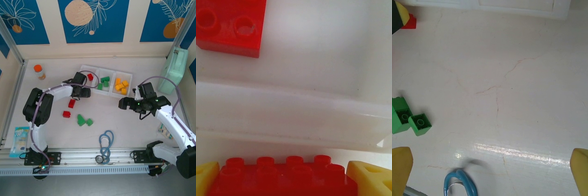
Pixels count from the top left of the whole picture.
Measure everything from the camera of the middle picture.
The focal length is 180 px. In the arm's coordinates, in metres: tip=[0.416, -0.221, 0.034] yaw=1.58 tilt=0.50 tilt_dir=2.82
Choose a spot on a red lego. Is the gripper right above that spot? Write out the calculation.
Red lego: at (281, 194)
Going straight down, the gripper lands at: (284, 171)
Gap right in the picture: about -0.005 m
Gap up in the picture: about -0.002 m
Picture right, in the arm's axes = (cos(yaw), sin(yaw)) = (cos(1.58), sin(1.58)) = (-0.009, 1.000)
Picture up, in the arm's axes = (-sin(yaw), cos(yaw)) = (-1.000, -0.009)
Move = gap right * picture right + gap up * picture up = -0.005 * (-0.009, 1.000) + (-0.002) * (-1.000, -0.009) = (0.002, -0.005) m
Target = tip + move = (0.416, -0.221) + (0.002, -0.005) = (0.418, -0.226) m
Distance to move = sqrt(0.002^2 + (-0.005)^2) = 0.005 m
Lined up (within 0.02 m)? 0.005 < 0.02, so yes
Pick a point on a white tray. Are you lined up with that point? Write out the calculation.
White tray: at (271, 114)
Going straight down, the gripper lands at: (284, 171)
Gap right in the picture: about -0.005 m
Gap up in the picture: about 0.029 m
Picture right, in the arm's axes = (cos(yaw), sin(yaw)) = (cos(1.58), sin(1.58)) = (-0.009, 1.000)
Picture up, in the arm's axes = (-sin(yaw), cos(yaw)) = (-1.000, -0.009)
Move = gap right * picture right + gap up * picture up = -0.005 * (-0.009, 1.000) + 0.029 * (-1.000, -0.009) = (-0.029, -0.005) m
Target = tip + move = (0.416, -0.221) + (-0.029, -0.005) = (0.387, -0.226) m
Distance to move = sqrt((-0.029)^2 + (-0.005)^2) = 0.029 m
Lined up (within 0.02 m)? 0.029 >= 0.02, so no
